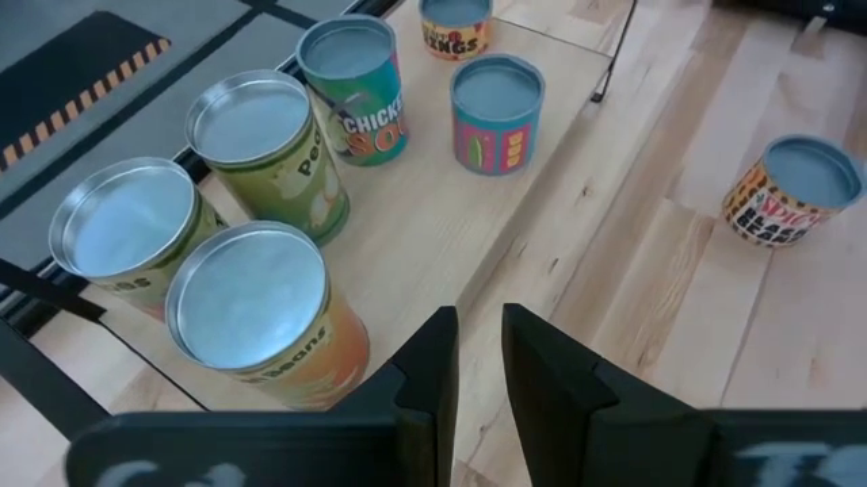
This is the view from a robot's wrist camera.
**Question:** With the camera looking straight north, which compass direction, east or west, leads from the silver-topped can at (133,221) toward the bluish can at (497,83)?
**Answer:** east

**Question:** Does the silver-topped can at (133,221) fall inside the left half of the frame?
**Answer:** yes

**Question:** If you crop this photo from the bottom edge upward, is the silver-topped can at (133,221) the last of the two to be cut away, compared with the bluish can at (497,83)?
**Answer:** no

